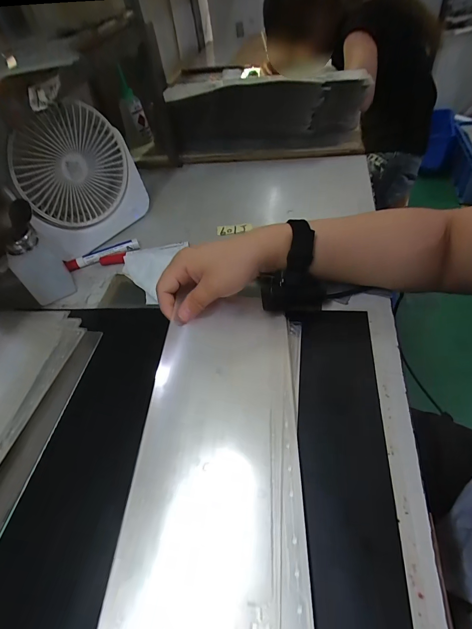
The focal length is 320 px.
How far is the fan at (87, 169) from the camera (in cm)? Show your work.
Edge pixels: (36, 114), (109, 240)
Actual size: about 21.6 cm
Size in pixels = sqrt((109 - 36)^2 + (240 - 114)^2) = 146 px
Distance from the camera = focal length * actual size / size in pixels = 320 * 21.6 / 146 = 47.3 cm
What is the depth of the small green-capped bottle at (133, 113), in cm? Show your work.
Edge pixels: (118, 68), (145, 150)
Actual size: about 19.9 cm
Size in pixels = sqrt((145 - 118)^2 + (150 - 68)^2) = 86 px
Distance from the camera = focal length * actual size / size in pixels = 320 * 19.9 / 86 = 74.0 cm
